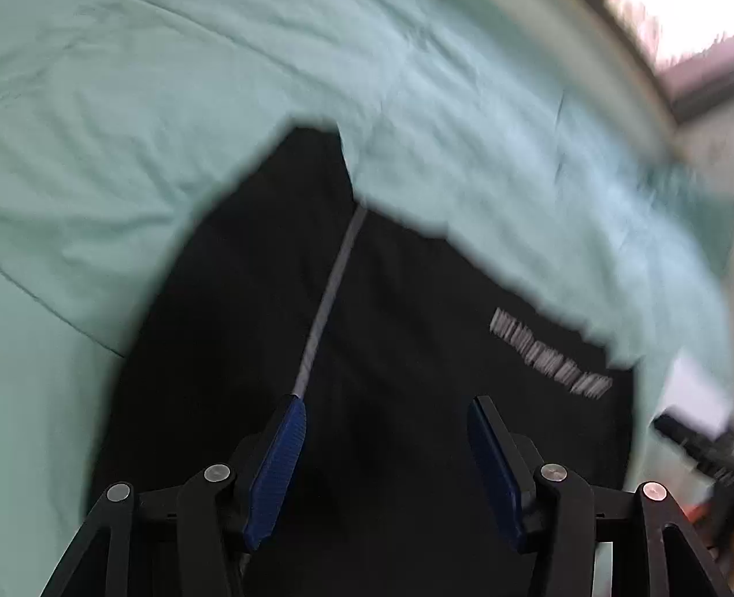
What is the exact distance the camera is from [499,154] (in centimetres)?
50.3

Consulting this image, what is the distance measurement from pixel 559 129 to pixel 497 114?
0.242 meters

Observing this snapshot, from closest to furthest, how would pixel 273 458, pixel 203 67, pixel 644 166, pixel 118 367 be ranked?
pixel 273 458, pixel 118 367, pixel 203 67, pixel 644 166

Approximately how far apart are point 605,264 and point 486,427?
710 millimetres

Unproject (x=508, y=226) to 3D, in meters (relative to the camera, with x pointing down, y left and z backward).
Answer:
(-0.103, -0.199, -0.467)

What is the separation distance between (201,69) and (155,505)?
0.363 meters

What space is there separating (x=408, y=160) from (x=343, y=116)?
92 millimetres

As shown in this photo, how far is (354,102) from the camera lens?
36.4 cm

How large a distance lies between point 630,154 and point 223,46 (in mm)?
1116

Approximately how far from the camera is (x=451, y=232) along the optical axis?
397 millimetres

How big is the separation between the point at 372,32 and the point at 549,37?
606mm

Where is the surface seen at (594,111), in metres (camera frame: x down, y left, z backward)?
(-0.543, -0.637, -0.760)

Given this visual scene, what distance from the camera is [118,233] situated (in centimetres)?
20.3

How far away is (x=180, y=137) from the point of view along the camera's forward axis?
0.806 feet

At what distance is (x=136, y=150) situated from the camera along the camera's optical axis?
0.727ft

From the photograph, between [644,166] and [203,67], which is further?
[644,166]

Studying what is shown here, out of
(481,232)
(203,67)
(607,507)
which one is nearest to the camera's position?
(607,507)

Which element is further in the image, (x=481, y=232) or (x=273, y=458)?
(x=481, y=232)

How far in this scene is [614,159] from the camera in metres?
0.748

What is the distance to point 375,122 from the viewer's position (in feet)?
1.226

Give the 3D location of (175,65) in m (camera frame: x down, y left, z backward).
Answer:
(-0.227, 0.193, -0.256)

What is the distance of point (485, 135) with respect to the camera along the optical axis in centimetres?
49.6

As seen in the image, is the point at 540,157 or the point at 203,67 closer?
the point at 203,67
